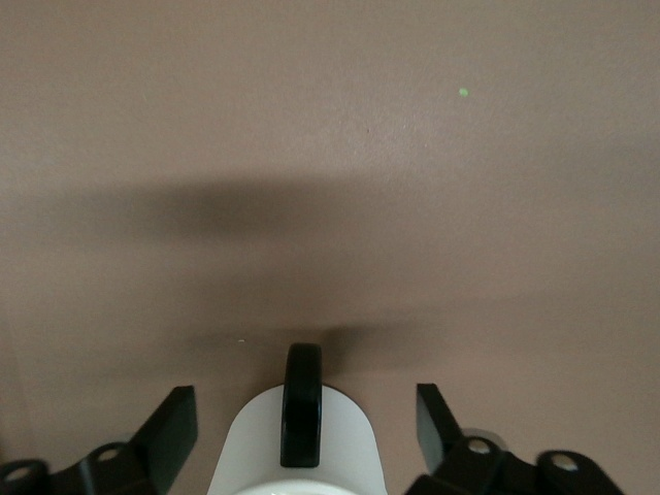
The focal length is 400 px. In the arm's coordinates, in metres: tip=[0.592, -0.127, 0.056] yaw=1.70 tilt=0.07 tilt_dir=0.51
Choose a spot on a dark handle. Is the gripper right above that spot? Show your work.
Dark handle: at (302, 402)
Spot straight below the gripper: (306, 388)
Error right in the picture: about -0.002 m
Error up in the picture: about -0.004 m
Picture right, in the arm's axes = (cos(yaw), sin(yaw)) = (cos(1.70), sin(1.70)) = (-0.129, 0.992)
Picture up, in the arm's axes = (-sin(yaw), cos(yaw)) = (-0.992, -0.129)
Move = error right * picture right + error up * picture up = -0.002 * (-0.129, 0.992) + (-0.004) * (-0.992, -0.129) = (0.004, -0.001) m
Target = tip + move = (0.592, -0.127) + (0.004, -0.001) = (0.596, -0.128) m
Length of the move = sqrt(0.004^2 + (-0.001)^2) = 0.004 m
Lined up (within 0.02 m)? 0.004 < 0.02, so yes
